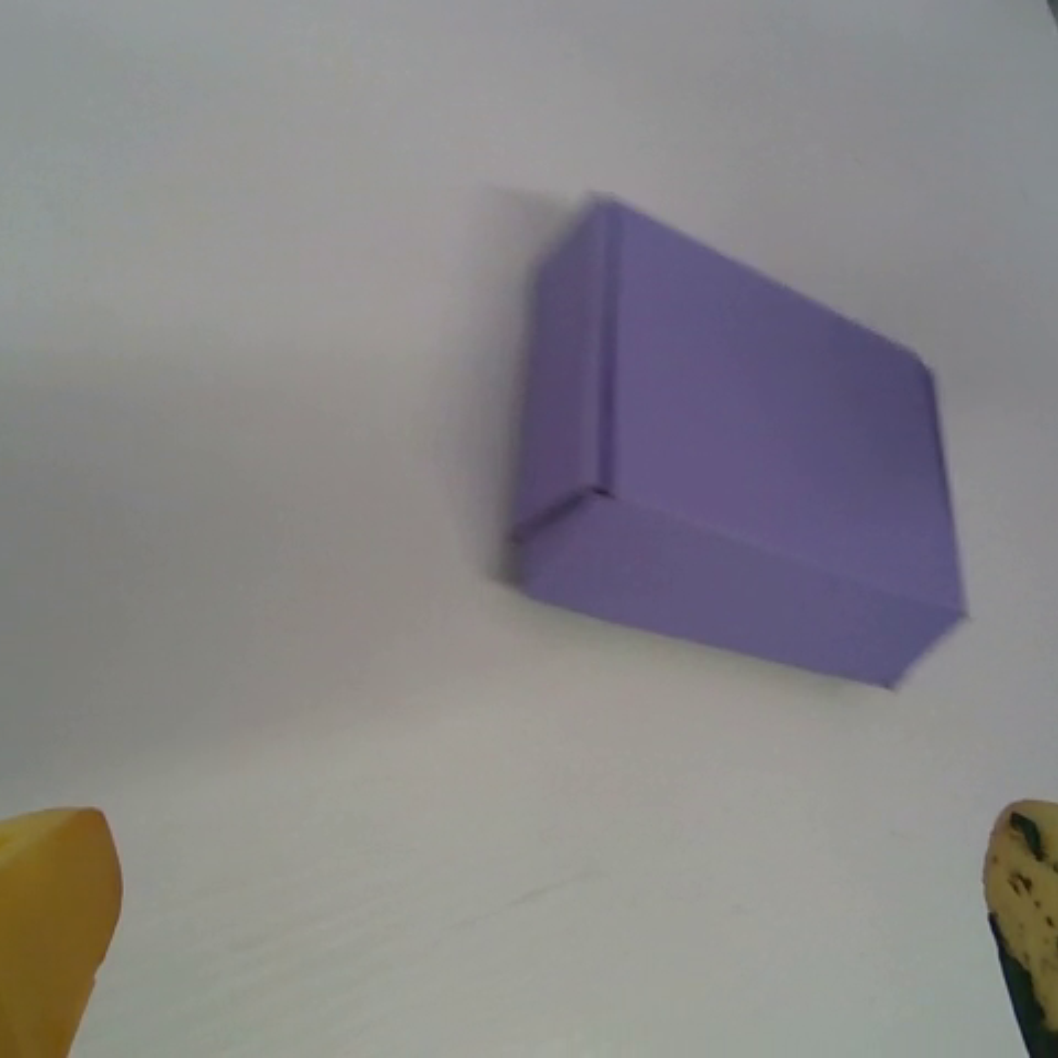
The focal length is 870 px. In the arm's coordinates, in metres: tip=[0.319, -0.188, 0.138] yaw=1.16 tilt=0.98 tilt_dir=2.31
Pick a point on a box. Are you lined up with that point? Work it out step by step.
Box: at (735, 479)
Where the gripper would land, going straight down: (264, 871)
Gap right in the image ≈ 0.106 m
Gap up in the image ≈ 0.105 m
Image right, in the arm's axes = (cos(yaw), sin(yaw)) = (cos(1.16), sin(1.16)) = (0.399, 0.917)
Image up, in the arm's axes = (-sin(yaw), cos(yaw)) = (-0.917, 0.399)
Move = gap right × image right + gap up × image up = 0.106 × (0.399, 0.917) + 0.105 × (-0.917, 0.399) = (-0.054, 0.139) m
Goal = tip + move = (0.319, -0.188) + (-0.054, 0.139) = (0.265, -0.049) m
Distance to move = √((-0.054)² + 0.139²) = 0.149 m
Lined up (within 0.02 m)? 0.149 ≥ 0.02, so no
